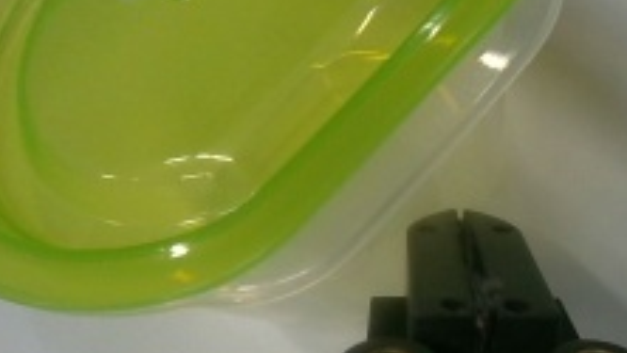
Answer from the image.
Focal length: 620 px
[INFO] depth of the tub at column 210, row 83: 19 centimeters
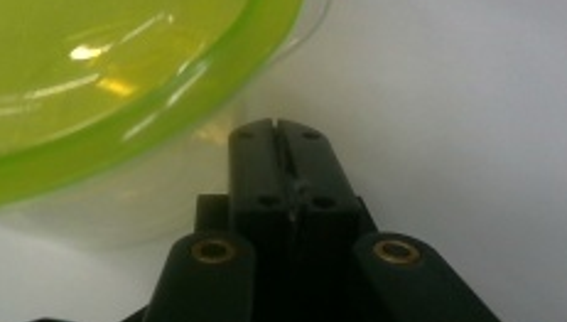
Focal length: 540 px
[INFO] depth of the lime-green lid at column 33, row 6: 17 centimeters
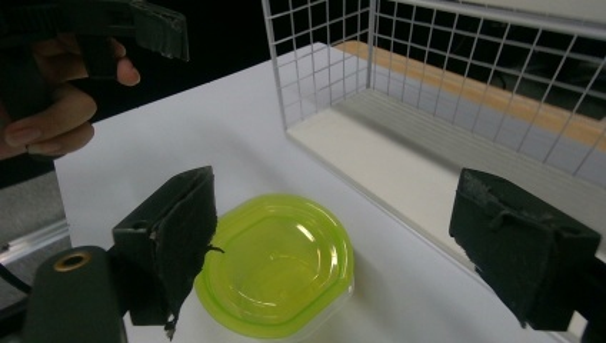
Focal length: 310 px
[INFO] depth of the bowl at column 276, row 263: 21 centimeters
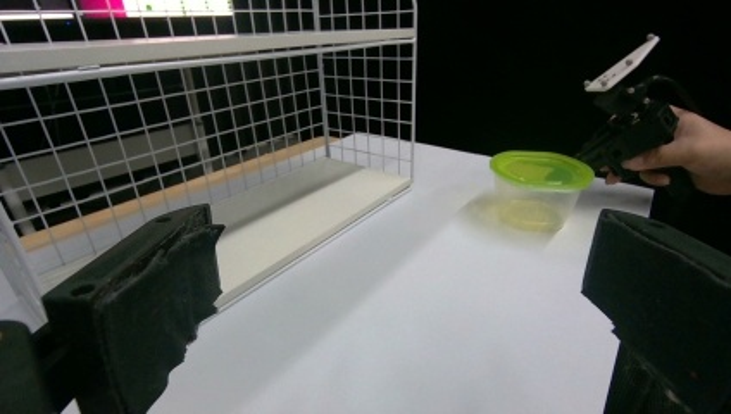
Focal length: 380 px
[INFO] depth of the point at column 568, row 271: 34 centimeters
